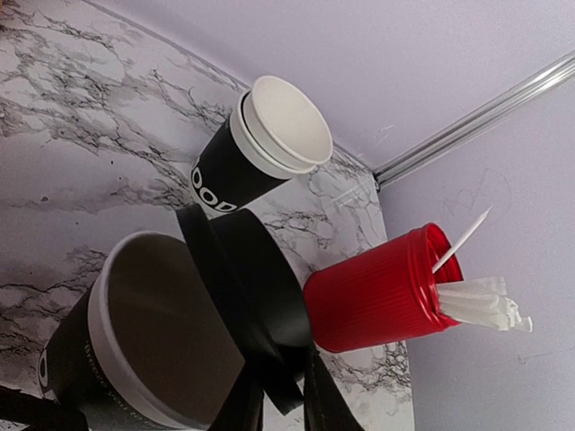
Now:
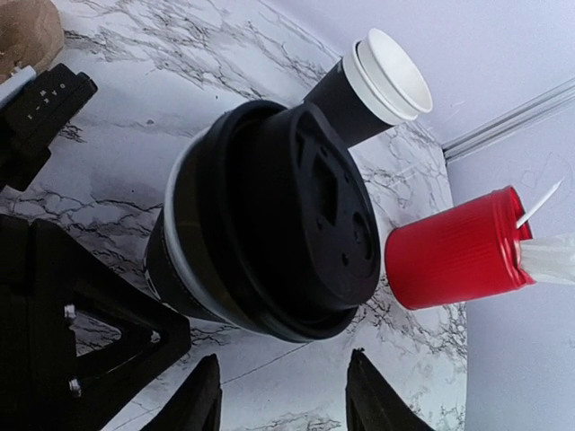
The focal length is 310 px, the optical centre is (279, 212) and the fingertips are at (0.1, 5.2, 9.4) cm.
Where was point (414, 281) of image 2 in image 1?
[335, 326]
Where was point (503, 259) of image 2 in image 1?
[420, 306]
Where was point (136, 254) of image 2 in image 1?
[39, 334]
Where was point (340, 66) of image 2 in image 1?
[228, 124]
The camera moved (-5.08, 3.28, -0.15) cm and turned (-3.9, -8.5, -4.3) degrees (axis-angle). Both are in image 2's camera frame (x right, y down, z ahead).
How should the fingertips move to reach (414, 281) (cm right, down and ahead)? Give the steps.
Match in image 1: (335, 326)
Lens distortion: too large to triangulate
Depth ≈ 30.4 cm
Right of the camera ≈ 14.4 cm
Down from the camera ≈ 7.3 cm
From the fingertips = (right, down, depth) - fingertips = (14.4, 7.3, 30.4) - (0.1, 5.2, 9.4) = (14.3, 2.1, 21.0) cm
Would closing now pinch that exact spot? no
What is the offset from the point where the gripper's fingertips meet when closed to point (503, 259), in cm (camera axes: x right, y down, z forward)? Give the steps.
Match in image 1: (420, 306)
Lens distortion: noticeable, but triangulation still works here
With the camera's turn undone = (420, 306) rotated by (3.9, 8.5, 4.3) degrees = (469, 303)
Disparity in y = 303 - 259 = 44 px
Pixels from centre = 303 - 212 = 91 px
Depth = (focal length · move down - pixels from centre · move ahead) / disparity = (310 · 3.28 - 91 · (-0.15)) / 44 = (1016.8 - (-13.65)) / 44 = 1030.45 / 44 = 23.4 cm
Right of the camera ≈ 20.8 cm
Down from the camera ≈ 4.4 cm
From the fingertips = (right, down, depth) - fingertips = (20.8, 4.4, 23.4) - (0.1, 5.2, 9.4) = (20.7, -0.8, 14.0) cm
Would closing now pinch that exact spot? no
